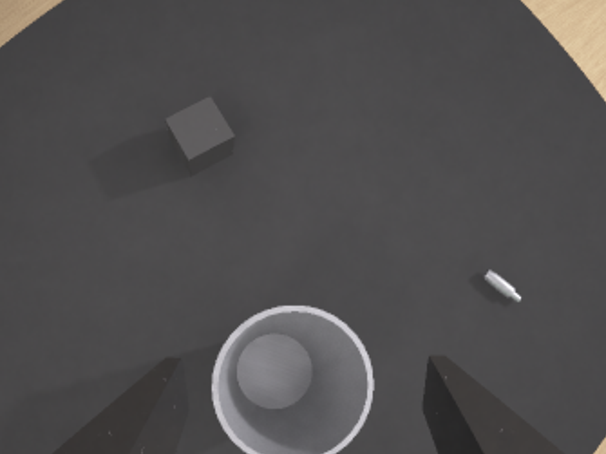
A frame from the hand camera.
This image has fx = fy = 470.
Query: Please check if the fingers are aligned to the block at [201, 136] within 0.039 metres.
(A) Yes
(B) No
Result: B
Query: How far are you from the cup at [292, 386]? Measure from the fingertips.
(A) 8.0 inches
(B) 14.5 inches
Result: A
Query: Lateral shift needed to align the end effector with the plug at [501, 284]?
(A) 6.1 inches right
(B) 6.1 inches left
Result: A
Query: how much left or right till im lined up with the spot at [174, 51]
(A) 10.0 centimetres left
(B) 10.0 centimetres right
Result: A
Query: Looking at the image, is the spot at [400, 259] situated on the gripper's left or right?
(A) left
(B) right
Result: B
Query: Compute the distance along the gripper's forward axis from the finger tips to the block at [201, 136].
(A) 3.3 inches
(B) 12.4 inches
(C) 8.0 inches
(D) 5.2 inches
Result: C
